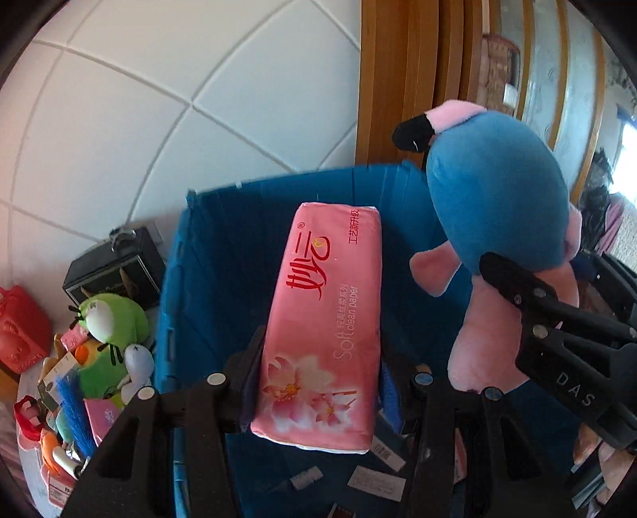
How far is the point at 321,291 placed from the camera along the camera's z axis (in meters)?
0.10

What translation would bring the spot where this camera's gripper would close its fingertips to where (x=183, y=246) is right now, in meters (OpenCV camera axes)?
(-0.145, -0.060, 0.106)

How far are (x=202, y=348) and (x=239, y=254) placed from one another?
249 millimetres

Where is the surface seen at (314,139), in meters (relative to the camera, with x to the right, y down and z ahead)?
(-0.010, -0.355, 0.602)

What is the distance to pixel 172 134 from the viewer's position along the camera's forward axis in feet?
1.35

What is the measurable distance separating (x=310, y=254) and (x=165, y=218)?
582 mm

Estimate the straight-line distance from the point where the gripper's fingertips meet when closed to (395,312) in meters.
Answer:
0.42

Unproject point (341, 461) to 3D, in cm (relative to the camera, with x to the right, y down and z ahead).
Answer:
(3.8, 31.2, 30.8)

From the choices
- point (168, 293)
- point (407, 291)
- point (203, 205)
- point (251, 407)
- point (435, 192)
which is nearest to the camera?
point (251, 407)

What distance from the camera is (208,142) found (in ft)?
1.54

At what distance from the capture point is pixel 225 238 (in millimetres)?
395

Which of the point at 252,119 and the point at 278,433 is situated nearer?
the point at 278,433

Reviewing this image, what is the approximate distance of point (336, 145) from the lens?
2.115 ft

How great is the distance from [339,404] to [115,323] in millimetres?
434

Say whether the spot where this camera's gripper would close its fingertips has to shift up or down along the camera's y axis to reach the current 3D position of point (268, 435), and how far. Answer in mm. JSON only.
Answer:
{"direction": "down", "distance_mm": 29}

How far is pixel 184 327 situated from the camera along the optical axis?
18.0cm

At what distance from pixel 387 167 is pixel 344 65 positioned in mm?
363

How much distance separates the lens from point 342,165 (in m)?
0.70

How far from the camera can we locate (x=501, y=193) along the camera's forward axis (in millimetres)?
81

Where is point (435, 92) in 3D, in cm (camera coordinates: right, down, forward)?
(34.8, -52.6, 52.1)

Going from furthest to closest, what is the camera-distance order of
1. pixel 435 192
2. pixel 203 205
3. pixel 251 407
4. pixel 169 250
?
pixel 169 250, pixel 203 205, pixel 435 192, pixel 251 407

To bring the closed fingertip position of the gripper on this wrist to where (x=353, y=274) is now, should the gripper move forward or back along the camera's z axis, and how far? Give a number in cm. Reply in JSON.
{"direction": "back", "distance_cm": 2.4}

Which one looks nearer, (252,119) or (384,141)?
(252,119)

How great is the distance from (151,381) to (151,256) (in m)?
0.28

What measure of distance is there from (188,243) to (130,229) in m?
0.36

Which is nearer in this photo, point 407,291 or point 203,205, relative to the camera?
point 203,205

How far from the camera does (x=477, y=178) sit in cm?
8.7
